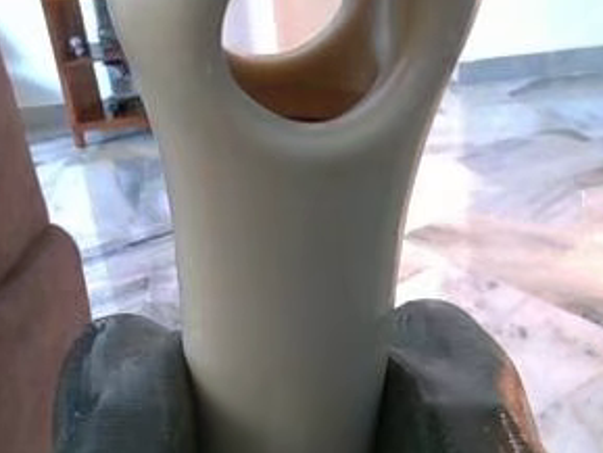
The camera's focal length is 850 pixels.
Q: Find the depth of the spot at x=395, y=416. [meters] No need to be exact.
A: About 0.08 m
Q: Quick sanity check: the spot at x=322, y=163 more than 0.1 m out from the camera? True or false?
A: False
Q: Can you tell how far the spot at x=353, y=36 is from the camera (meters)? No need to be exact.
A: About 0.08 m
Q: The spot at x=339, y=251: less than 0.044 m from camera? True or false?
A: False
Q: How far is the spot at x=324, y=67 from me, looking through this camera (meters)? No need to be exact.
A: About 0.08 m
